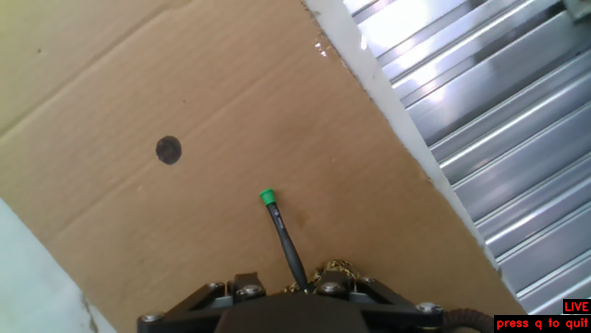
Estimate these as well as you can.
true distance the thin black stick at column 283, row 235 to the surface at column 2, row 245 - 23.8 cm
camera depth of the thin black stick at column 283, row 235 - 32.9 cm
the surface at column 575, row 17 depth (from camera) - 34.0 cm
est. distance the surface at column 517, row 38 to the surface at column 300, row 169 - 20.8 cm
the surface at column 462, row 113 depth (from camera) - 35.0 cm
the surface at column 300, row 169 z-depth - 34.2 cm
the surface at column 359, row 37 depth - 33.7 cm
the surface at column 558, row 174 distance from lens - 35.9 cm
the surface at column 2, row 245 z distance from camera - 35.0 cm
